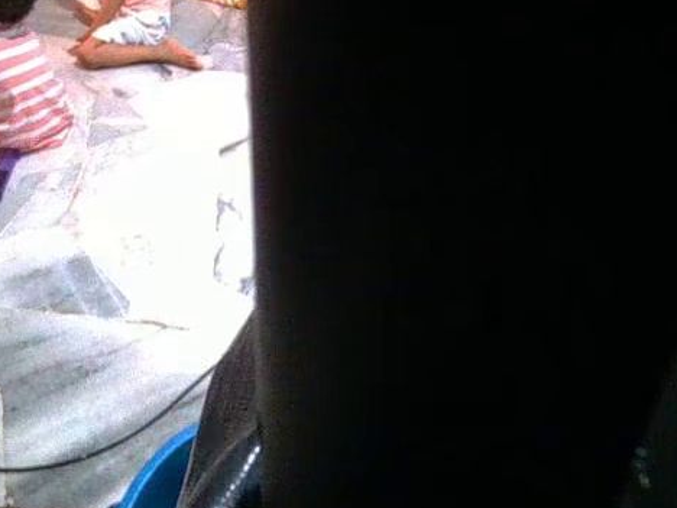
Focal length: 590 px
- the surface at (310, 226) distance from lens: 6.5 centimetres
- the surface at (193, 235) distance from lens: 118.9 centimetres
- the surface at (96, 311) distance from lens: 102.4 centimetres
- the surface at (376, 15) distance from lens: 5.9 centimetres
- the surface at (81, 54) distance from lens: 156.2 centimetres
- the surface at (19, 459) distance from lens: 84.2 centimetres
